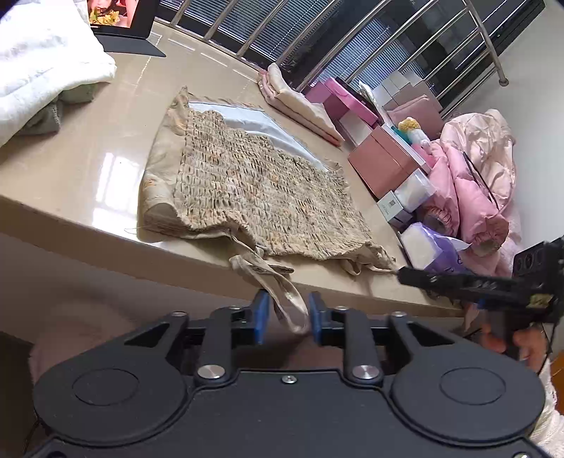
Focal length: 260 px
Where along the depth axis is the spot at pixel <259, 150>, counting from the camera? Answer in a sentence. The camera depth at the spot at pixel <259, 150> is 33.7 centimeters.
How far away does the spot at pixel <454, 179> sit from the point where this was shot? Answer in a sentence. From where the picture was taken, the spot at pixel <454, 179> is about 51.3 centimeters away.
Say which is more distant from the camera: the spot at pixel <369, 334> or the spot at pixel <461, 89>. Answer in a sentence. Depth comparison of the spot at pixel <369, 334> and the spot at pixel <461, 89>: the farther is the spot at pixel <461, 89>.
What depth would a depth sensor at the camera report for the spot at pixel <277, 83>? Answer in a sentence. The distance from the camera to the spot at pixel <277, 83> is 56.7 centimeters.
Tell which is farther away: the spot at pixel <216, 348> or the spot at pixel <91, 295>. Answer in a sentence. As for the spot at pixel <216, 348> and the spot at pixel <91, 295>, the farther away is the spot at pixel <91, 295>.
